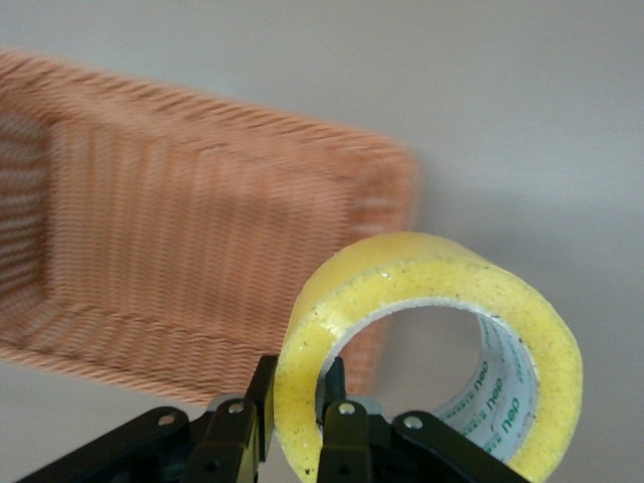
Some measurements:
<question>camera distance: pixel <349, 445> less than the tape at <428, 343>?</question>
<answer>Yes.</answer>
